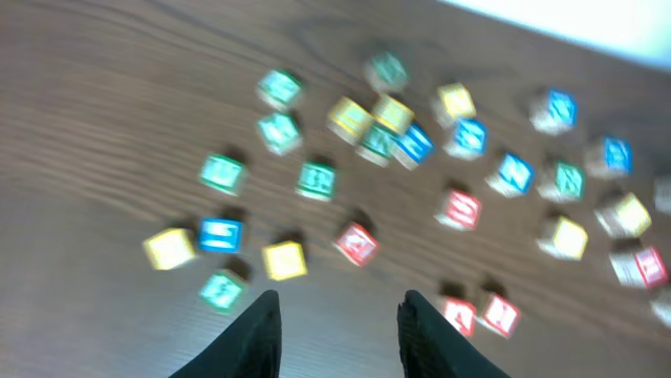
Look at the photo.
Can you see whether point (439, 159) or point (277, 256) is farther from the camera?
=> Point (439, 159)
Camera distance of point (630, 114), in inches?
=> 16.8 in
Any idea how far point (439, 159) is from point (277, 256), in inches?
=> 8.3 in
I want to know how far point (326, 177) is from the camera. [inches]
=> 13.6 in
